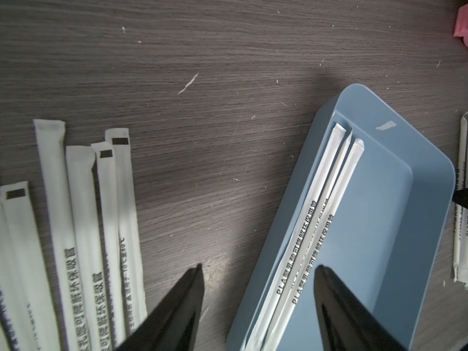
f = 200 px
gripper to the storage box at (x=379, y=228): go left or go right?
=> Right
What distance along the pointing axis separates the jaws from the storage box at (x=379, y=228)?
=> 118mm
